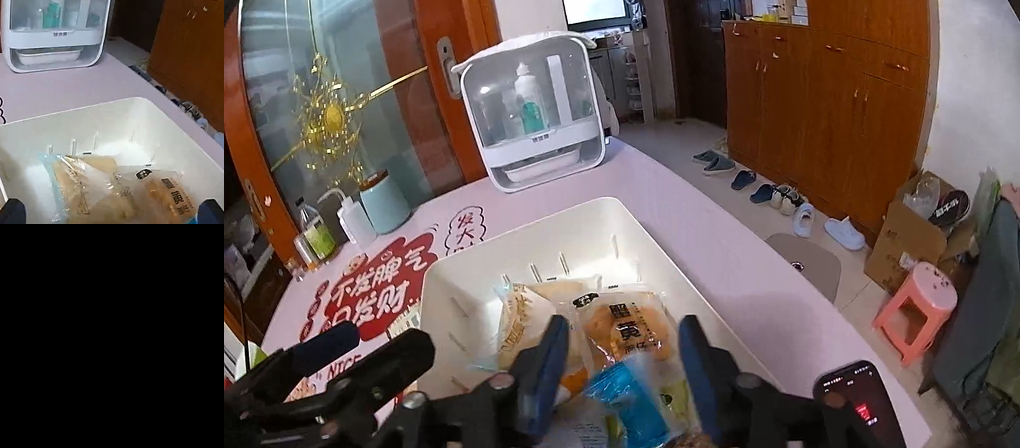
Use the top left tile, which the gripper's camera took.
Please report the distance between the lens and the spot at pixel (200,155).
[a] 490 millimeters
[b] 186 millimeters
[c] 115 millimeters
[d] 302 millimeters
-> [d] 302 millimeters
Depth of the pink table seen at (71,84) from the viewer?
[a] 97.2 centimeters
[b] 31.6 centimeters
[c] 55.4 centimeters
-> [c] 55.4 centimeters
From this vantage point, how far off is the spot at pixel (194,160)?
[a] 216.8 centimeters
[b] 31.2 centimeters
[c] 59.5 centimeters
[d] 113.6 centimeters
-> [b] 31.2 centimeters
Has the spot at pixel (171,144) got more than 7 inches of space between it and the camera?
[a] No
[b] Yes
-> [b] Yes
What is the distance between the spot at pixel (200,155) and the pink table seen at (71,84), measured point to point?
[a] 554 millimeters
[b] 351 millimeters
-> [b] 351 millimeters
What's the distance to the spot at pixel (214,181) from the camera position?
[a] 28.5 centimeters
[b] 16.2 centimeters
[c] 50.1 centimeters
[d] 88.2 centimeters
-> [a] 28.5 centimeters
